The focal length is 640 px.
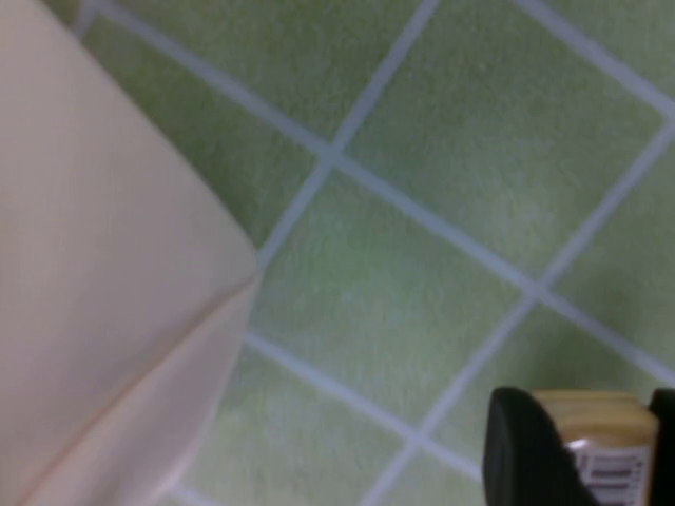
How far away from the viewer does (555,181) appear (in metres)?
0.136

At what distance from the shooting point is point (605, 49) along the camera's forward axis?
0.129 m

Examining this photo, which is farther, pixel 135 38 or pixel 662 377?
pixel 662 377

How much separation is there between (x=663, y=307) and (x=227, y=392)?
0.101 metres

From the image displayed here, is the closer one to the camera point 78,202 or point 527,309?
point 78,202

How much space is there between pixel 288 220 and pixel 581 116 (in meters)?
0.065

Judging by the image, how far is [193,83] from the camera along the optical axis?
130 mm

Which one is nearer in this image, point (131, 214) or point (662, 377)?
point (131, 214)

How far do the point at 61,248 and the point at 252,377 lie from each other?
0.051m

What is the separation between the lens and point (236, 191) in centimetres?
13.6

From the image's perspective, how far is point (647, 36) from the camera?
0.128m

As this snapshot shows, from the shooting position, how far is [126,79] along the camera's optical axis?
0.130 meters

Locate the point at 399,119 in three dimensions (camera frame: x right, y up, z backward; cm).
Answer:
(1.3, 3.0, -13.2)

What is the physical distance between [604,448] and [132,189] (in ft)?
0.327

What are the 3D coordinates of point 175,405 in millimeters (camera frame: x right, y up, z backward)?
(-35, -30, -140)

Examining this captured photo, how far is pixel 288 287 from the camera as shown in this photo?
5.60 inches

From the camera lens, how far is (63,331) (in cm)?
12.9
